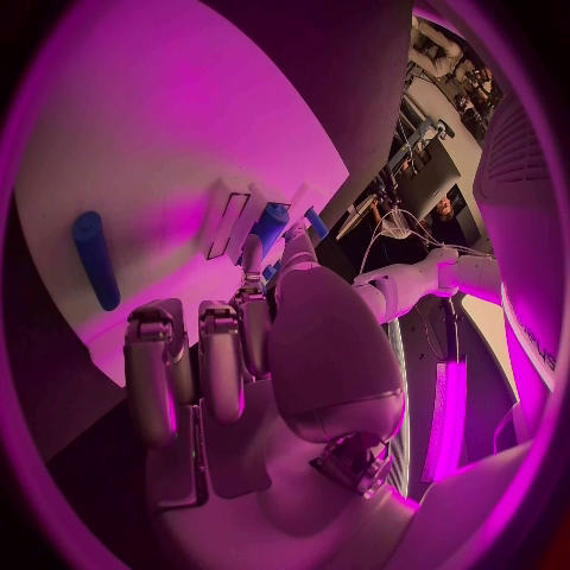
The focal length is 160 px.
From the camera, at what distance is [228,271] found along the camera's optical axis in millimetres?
201

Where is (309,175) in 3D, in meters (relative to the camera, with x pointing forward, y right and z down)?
(0.167, 0.033, -0.101)

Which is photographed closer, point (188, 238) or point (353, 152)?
point (188, 238)

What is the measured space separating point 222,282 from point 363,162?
0.352m

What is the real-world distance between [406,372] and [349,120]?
2.739 meters

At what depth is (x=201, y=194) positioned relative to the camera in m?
0.086

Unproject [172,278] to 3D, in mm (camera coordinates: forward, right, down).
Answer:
(120, -94, -4)

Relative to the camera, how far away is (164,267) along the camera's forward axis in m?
0.103

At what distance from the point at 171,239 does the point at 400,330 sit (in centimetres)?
338.2

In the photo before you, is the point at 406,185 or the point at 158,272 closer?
the point at 158,272

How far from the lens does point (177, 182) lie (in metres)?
0.068

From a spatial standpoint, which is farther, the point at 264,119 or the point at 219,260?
the point at 219,260

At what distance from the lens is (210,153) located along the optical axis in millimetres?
71

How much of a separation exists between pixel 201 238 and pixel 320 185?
17.5 cm

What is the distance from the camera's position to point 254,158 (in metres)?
0.097

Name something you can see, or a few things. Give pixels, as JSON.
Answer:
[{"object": "blue cylinder", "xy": [95, 257]}]

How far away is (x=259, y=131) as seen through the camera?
0.269 ft

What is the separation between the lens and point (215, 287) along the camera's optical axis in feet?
0.673
